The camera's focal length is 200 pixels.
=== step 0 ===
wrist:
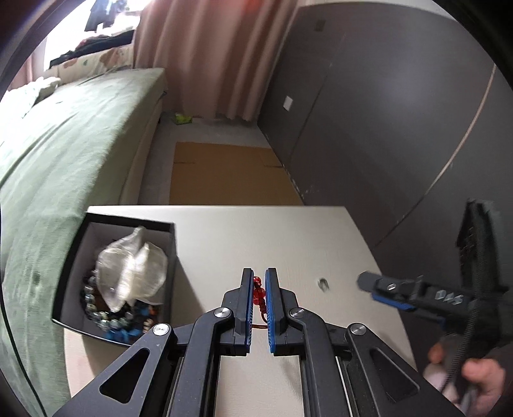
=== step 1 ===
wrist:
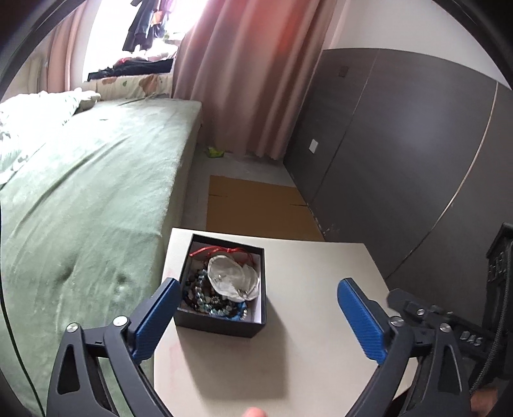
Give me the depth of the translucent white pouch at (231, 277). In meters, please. roughly 0.261 m
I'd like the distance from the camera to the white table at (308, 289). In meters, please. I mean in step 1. roughly 0.331 m
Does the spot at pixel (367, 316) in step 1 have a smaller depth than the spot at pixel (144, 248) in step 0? yes
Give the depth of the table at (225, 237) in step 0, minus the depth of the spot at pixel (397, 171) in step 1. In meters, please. -0.423 m
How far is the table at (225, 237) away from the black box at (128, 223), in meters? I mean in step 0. roughly 0.126 m
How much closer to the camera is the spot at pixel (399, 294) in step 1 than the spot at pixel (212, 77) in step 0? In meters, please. 0.975 m
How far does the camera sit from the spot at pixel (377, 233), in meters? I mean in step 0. roughly 0.644 m
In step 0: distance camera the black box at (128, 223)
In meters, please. roughly 0.170 m
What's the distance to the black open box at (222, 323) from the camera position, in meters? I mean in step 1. roughly 0.203 m
